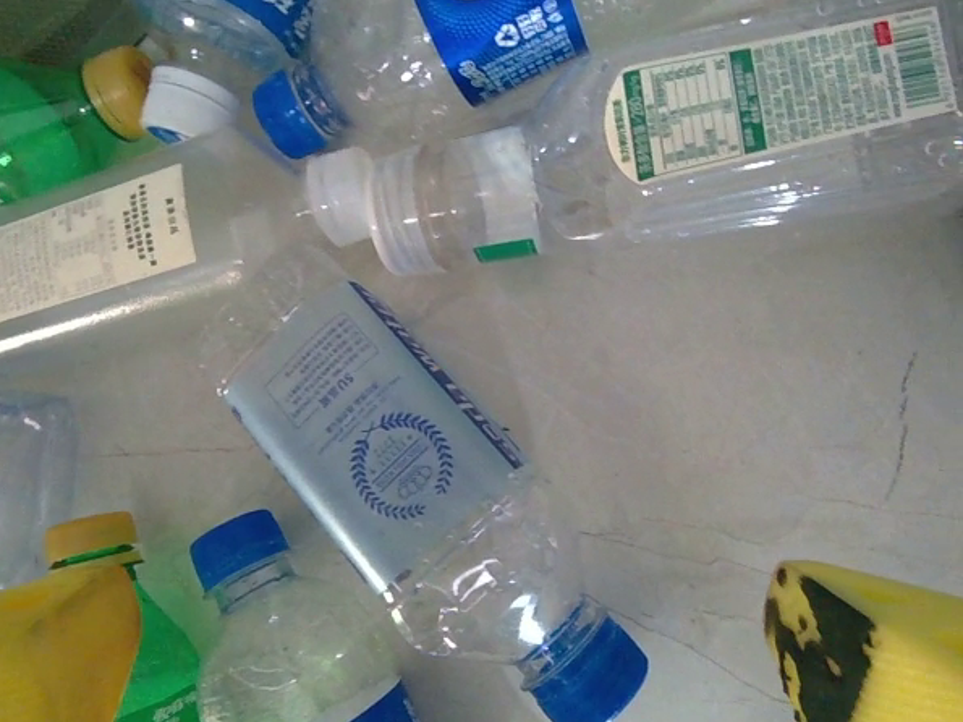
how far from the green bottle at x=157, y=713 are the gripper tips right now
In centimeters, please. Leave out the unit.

16.4

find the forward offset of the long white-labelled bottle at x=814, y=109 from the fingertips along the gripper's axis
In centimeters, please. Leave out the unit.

9.3

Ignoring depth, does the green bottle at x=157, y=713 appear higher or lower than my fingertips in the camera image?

Lower.

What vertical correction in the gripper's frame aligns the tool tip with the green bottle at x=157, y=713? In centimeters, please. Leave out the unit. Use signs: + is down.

12.0

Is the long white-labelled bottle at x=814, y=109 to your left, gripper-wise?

No.

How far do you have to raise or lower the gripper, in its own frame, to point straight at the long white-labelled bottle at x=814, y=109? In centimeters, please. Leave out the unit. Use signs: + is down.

-5.9

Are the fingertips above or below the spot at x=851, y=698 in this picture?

Above.

